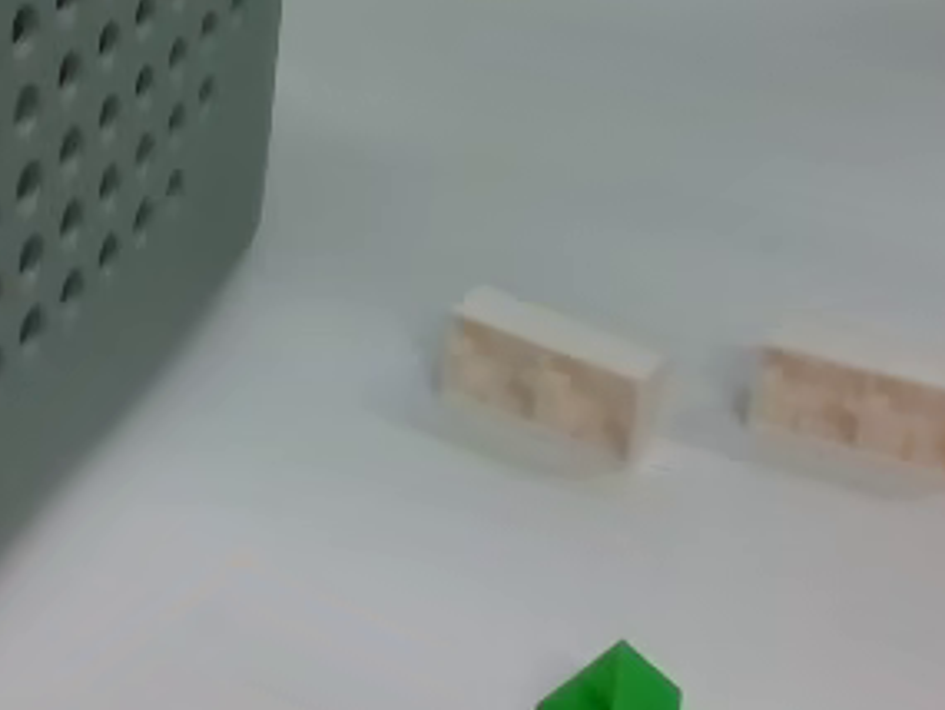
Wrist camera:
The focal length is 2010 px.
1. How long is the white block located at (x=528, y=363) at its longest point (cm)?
approx. 3.2 centimetres
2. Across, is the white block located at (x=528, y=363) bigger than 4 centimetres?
no
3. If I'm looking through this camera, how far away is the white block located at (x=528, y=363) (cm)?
approx. 29.7 centimetres
